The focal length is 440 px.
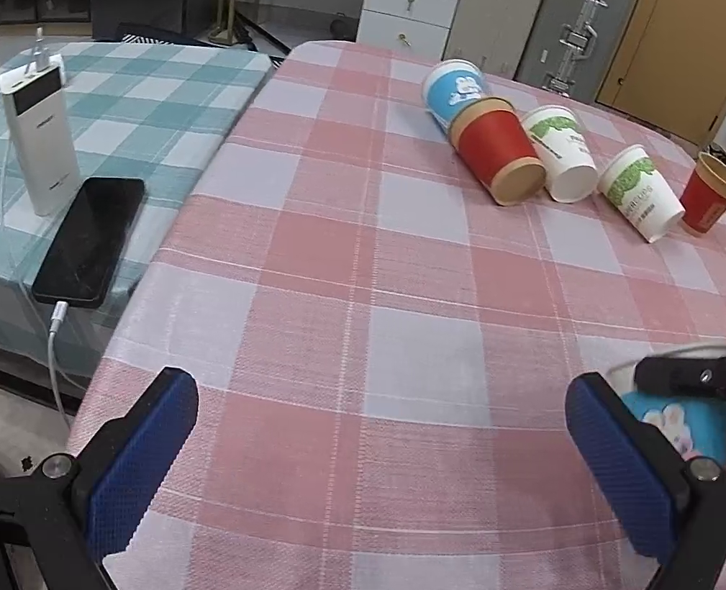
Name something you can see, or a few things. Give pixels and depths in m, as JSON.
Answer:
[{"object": "black phone", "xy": [90, 239], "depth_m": 0.368}, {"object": "small red cup", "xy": [709, 192], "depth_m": 0.383}, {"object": "pink checked table", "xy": [392, 296], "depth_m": 0.292}, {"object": "white power bank", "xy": [40, 145], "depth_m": 0.341}]

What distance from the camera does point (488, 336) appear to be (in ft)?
0.93

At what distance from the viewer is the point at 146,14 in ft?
4.69

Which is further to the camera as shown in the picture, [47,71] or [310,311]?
[47,71]

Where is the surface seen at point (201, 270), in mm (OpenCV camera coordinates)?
(-106, -14, 276)

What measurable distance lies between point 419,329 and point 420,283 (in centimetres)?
4.0

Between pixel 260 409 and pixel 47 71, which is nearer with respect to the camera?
pixel 260 409

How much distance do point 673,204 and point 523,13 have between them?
141.9 centimetres

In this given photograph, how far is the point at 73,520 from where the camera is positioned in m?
0.06

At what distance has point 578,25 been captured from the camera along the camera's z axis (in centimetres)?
131.6

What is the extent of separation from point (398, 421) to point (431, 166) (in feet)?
0.84

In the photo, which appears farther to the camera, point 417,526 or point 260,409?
point 260,409

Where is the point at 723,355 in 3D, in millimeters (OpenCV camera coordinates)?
(166, 34, 154)

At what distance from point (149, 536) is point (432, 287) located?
23.4 cm

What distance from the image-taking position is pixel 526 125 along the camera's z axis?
0.41 metres

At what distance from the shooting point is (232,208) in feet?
1.05

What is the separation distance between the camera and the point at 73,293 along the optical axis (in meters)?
0.33

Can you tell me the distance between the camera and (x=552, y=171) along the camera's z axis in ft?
1.25
